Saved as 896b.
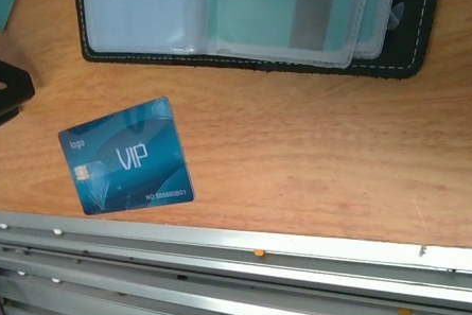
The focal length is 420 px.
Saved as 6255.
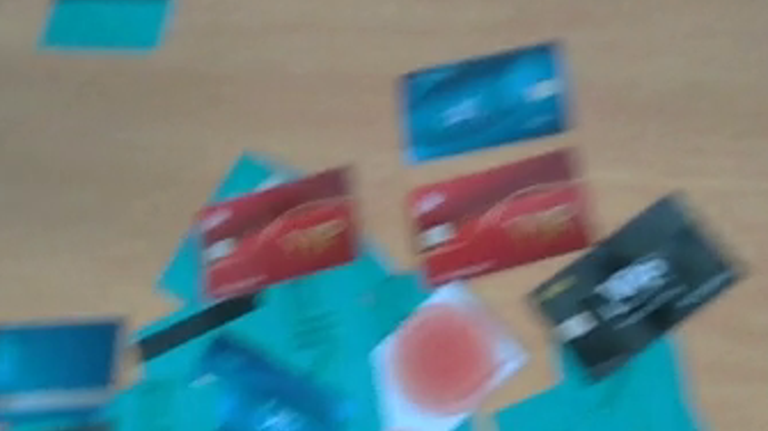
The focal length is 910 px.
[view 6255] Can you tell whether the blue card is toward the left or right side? right
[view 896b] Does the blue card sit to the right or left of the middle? left
